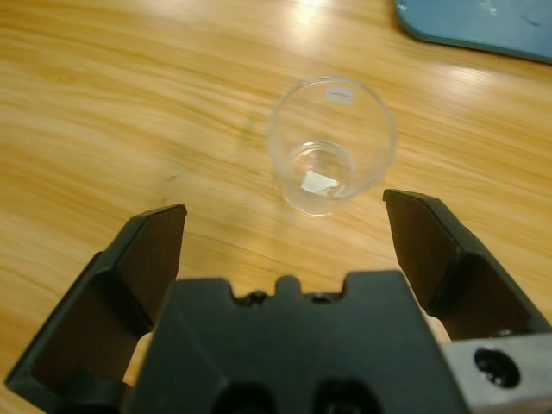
**Question:** camera to the point at (224, 181) distance pls
Report lengths in cm. Use a full sentence.
**Answer:** The distance from the camera to the point at (224, 181) is 22.8 cm.

**Question:** How far off is the point at (227, 198) from whoever took this picture? Report lengths in cm. Use a full sentence.
**Answer:** The range from the camera to the point at (227, 198) is 22.5 cm.

**Question:** Compute the depth of the point at (488, 162) in camera coordinates. Report lengths in cm. Use a full sentence.
**Answer:** The distance between the lens and the point at (488, 162) is 22.2 cm.

**Question:** camera to the point at (429, 35) distance pls
Report lengths in cm. Use a full sentence.
**Answer:** The distance from the camera to the point at (429, 35) is 22.8 cm.

**Question:** Tell me how far it is between the point at (329, 231) and the point at (227, 198). Report lengths in cm. Use a full sentence.
**Answer:** A string stretched from the point at (329, 231) to the point at (227, 198) would measure 9.4 cm.

**Question:** how far is it the point at (429, 35) to the point at (354, 65)
Report lengths in cm. Use a full sentence.
**Answer:** As the crow flies, the point at (429, 35) to the point at (354, 65) is 7.1 cm.

**Question:** From this vantage point, how far off is the point at (147, 116)? Report lengths in cm. Use a full sentence.
**Answer:** The camera depth at the point at (147, 116) is 23.7 cm.

**Question:** What is the depth value of the point at (354, 65)? Report lengths in cm. Use a full sentence.
**Answer:** The range from the camera to the point at (354, 65) is 23.7 cm.

